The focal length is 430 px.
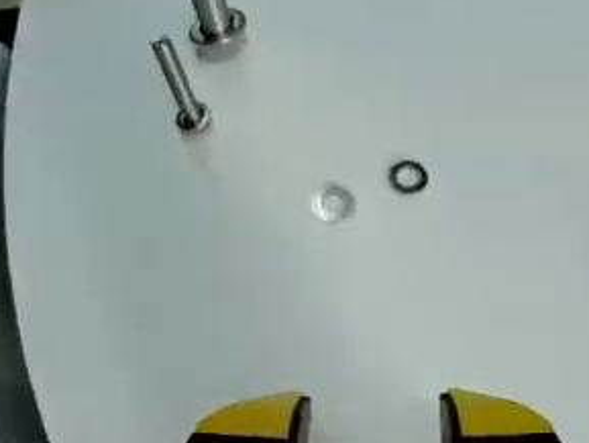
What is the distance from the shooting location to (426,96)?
0.22 metres

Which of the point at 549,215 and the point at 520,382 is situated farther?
the point at 549,215

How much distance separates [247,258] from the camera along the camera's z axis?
19.1 centimetres

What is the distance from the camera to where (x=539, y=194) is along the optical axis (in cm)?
18.4

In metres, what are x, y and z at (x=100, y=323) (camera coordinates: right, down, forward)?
(-0.093, 0.048, 0.187)

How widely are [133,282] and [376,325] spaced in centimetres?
11.2

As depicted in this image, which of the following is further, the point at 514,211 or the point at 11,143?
the point at 11,143

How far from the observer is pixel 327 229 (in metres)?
0.19

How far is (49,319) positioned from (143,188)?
8.5cm

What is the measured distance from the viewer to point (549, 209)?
0.18m

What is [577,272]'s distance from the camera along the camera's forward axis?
16.4 cm

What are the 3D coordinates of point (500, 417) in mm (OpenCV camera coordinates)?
(46, 46, 84)

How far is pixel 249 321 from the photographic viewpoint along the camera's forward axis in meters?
0.18

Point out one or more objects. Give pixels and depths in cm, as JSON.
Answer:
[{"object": "silver washer", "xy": [331, 205], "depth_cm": 19.7}, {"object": "thin stud", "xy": [176, 82], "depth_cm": 20.1}, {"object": "dark washer", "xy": [408, 178], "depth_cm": 19.8}]

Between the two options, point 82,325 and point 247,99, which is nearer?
point 82,325

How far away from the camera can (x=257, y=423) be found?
93 mm

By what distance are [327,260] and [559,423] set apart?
12.2 cm

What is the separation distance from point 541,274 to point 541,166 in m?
0.06
